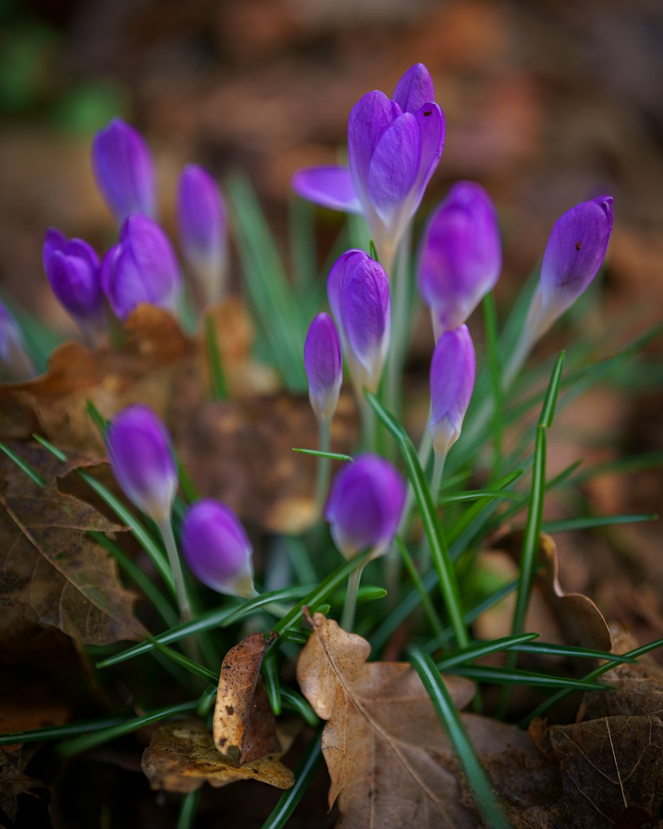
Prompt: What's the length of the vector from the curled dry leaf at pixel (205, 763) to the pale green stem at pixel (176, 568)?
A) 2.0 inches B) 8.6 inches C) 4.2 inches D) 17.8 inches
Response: A

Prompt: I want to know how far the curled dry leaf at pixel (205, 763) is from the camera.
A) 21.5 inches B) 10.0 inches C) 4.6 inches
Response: B

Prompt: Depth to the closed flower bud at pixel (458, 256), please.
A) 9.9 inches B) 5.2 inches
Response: A

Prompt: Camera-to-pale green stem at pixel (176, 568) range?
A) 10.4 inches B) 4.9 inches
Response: A

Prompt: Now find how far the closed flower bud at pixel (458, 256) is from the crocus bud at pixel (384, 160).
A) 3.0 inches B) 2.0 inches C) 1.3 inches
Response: C

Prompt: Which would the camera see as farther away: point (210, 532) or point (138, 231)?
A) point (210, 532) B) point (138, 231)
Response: B

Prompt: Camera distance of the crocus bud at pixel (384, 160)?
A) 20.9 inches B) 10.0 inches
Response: B

